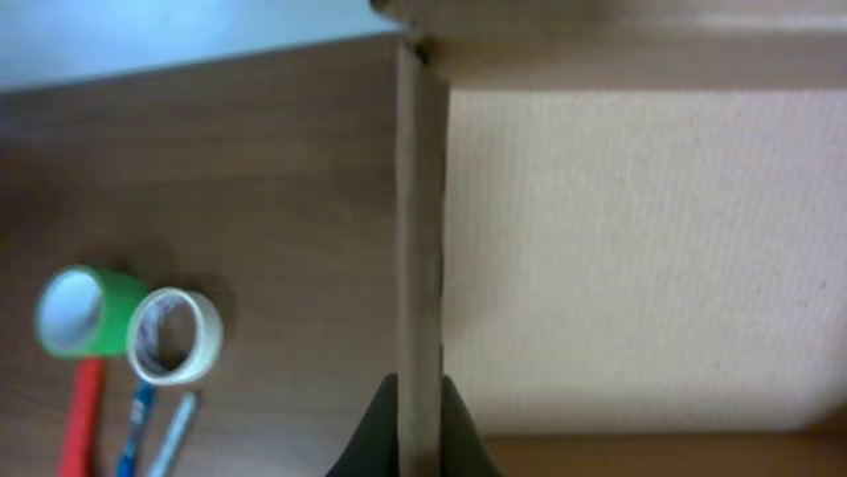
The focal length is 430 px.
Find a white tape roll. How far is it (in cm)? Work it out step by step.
Location: (168, 298)
Edge pixels: (174, 288), (174, 383)
Apparent size = 383 - 288 = 95 px
True size ≈ 9.2 cm
Depth = focal length · true size / apparent size = 430 · 9.2 / 95 = 41.6 cm
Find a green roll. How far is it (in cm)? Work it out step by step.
Location: (89, 300)
Edge pixels: (37, 304), (128, 323)
Apparent size = √((128 - 37)² + (323 - 304)²) = 93 px
True size ≈ 9.7 cm
Depth = focal length · true size / apparent size = 430 · 9.7 / 93 = 44.8 cm
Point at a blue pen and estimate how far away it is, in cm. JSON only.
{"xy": [146, 395], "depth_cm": 43.3}
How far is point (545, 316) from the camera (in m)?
0.17
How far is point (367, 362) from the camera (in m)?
0.38
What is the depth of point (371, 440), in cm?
6.4
